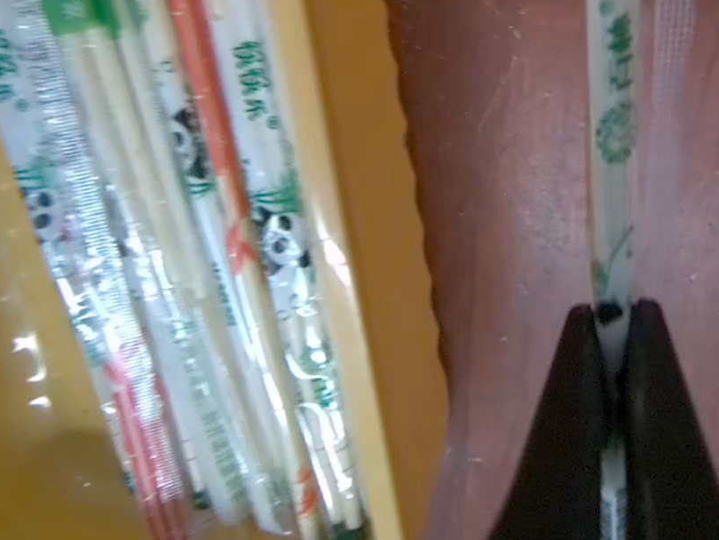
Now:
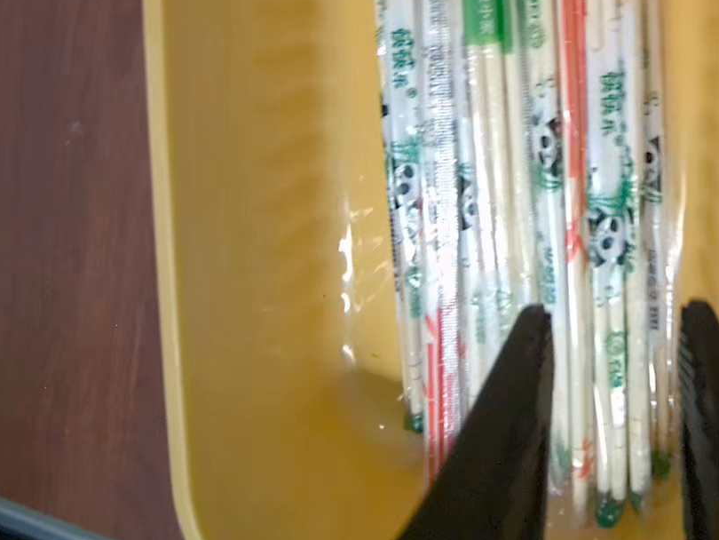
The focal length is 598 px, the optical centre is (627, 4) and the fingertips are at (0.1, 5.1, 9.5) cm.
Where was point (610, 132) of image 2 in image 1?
[259, 114]
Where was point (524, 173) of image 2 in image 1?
[172, 180]
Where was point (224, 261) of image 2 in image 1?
out of view
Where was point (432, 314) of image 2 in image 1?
[113, 359]
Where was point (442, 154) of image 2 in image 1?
[77, 172]
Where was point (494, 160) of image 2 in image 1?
[131, 171]
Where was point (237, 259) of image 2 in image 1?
out of view
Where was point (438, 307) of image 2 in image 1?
[118, 350]
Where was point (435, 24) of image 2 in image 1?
[26, 16]
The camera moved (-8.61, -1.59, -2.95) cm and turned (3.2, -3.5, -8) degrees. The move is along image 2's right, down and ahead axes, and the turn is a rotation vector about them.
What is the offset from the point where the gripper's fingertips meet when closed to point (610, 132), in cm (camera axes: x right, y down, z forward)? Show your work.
Match in image 1: (259, 114)
Lens distortion: small
Corrected for the turn = (259, 114) rotated by (-3.2, 3.5, 8) degrees = (291, 96)
Shift in x = 291 - 610 = -319 px
Pixels from centre = 291 - 627 = -336 px
Depth = (focal length * move right - pixels from centre * move ahead) / shift = (598 * (-8.61) - (-336) * (-2.95)) / (-319) = (-5148.78 - 991.2) / (-319) = -6139.98 / (-319) = 19.2 cm
Right of the camera: about -0.6 cm
Down from the camera: about 3.8 cm
From the fingertips = (right, down, depth) - fingertips = (-0.6, 3.8, 19.2) - (0.1, 5.1, 9.5) = (-0.7, -1.3, 9.7) cm
Is that point where the fingertips would close? no
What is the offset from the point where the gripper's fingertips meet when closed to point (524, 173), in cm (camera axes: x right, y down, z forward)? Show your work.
Match in image 1: (172, 180)
Lens distortion: small
Corrected for the turn = (172, 180) rotated by (-3.2, 3.5, 8) degrees = (200, 147)
Shift in x = 200 - 524 = -324 px
Pixels from centre = 200 - 627 = -427 px
Depth = (focal length * move right - pixels from centre * move ahead) / shift = (598 * (-8.61) - (-427) * (-2.95)) / (-324) = (-5148.78 - 1259.65) / (-324) = -6408.43 / (-324) = 19.8 cm
Right of the camera: about -3.4 cm
Down from the camera: about 5.2 cm
From the fingertips = (right, down, depth) - fingertips = (-3.4, 5.2, 19.8) - (0.1, 5.1, 9.5) = (-3.5, 0.1, 10.3) cm
Is that point where the fingertips would close? no
